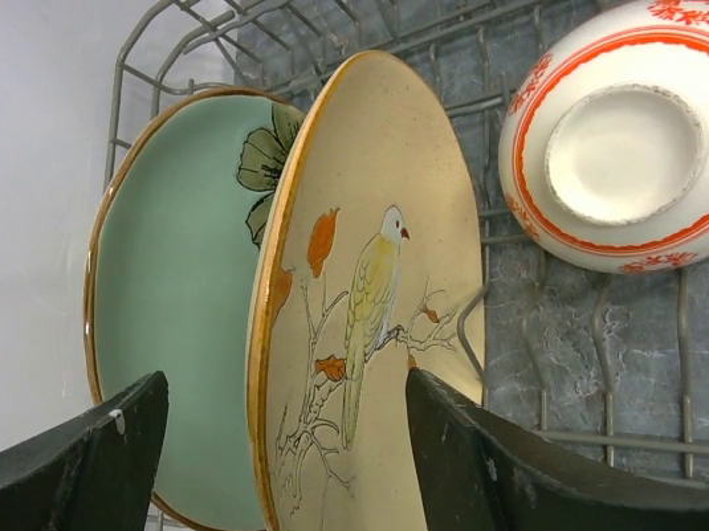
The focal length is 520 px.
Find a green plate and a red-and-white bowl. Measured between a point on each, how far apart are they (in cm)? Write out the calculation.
Green plate: at (172, 305), depth: about 20.6 cm
Red-and-white bowl: at (610, 133), depth: about 18.9 cm
Gap across the image: about 17.6 cm
Depth gap = 20.6 - 18.9 = 1.7 cm
Total distance = sqrt(gap across the image^2 + depth gap^2) = sqrt(17.6^2 + 1.7^2) = 17.7 cm
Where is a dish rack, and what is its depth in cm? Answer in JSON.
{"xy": [126, 80], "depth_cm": 38.5}
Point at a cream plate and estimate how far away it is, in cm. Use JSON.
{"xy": [365, 331], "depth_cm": 20.4}
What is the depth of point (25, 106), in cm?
33.5
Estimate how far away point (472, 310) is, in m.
0.277
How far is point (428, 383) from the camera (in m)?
0.131
